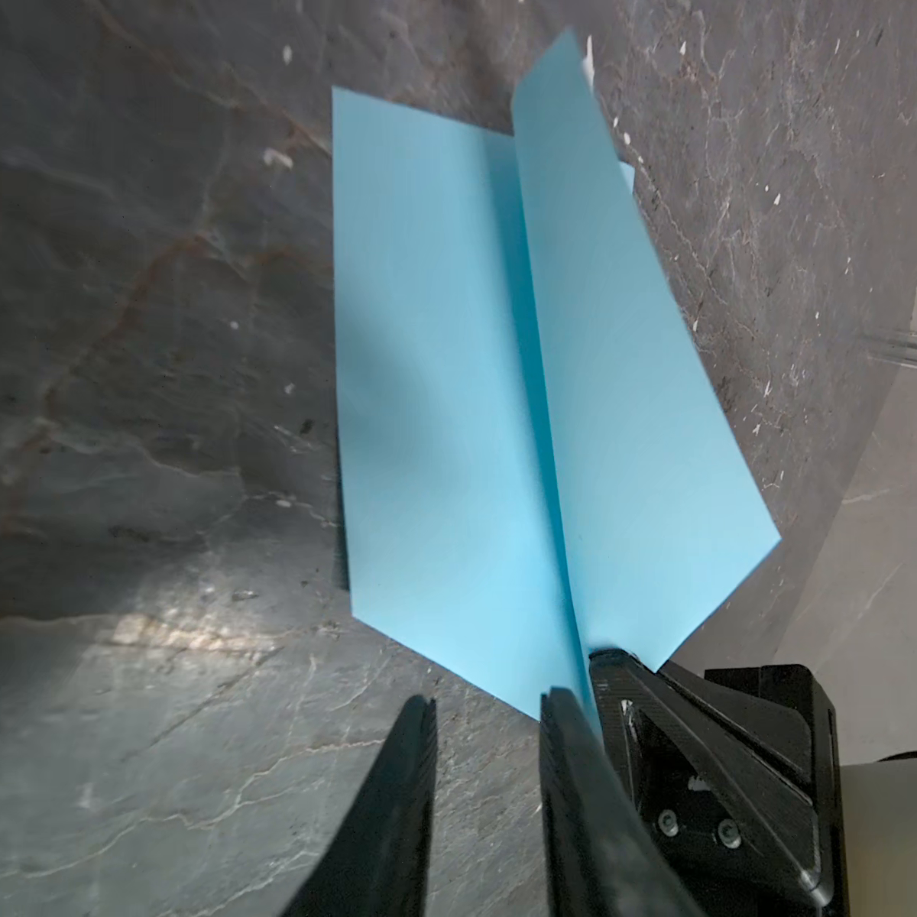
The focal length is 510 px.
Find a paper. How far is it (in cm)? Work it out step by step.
Pixel: (503, 313)
Edges: (375, 100), (595, 648)
Size in the image = √((595 − 375)² + (648 − 100)²) = 591 px
True size ≈ 15.0 cm
Distance = focal length × true size / size in the image = 510 × 15.0 / 591 = 12.9 cm
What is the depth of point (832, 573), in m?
0.737
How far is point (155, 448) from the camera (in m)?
0.084
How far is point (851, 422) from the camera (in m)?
0.568
